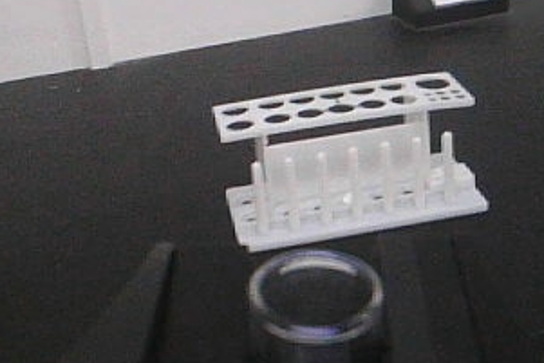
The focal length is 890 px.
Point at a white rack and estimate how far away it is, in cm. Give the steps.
Position in the image: (371, 179)
Endpoints: (339, 86), (363, 232)
Size in pixels = sqrt((363 - 339)**2 + (232 - 86)**2) = 148 px
True size ~ 13.4 cm
Distance = focal length * true size / size in pixels = 890 * 13.4 / 148 = 80.6 cm
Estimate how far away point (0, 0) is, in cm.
114.4
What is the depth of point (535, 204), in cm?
77.4
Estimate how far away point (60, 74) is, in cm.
118.0
